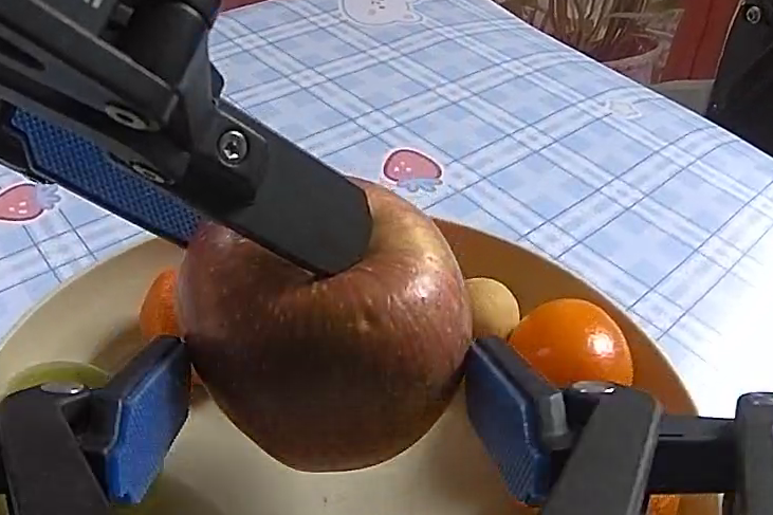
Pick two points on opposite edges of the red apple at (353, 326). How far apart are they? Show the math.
Actual size ~ 4.8 cm
Edges: (198, 371), (465, 294)
Size in the image = sqrt((465 - 198)**2 + (371 - 294)**2) = 278 px
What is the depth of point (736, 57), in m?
1.060
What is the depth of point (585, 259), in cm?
27.7
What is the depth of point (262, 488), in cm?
19.2
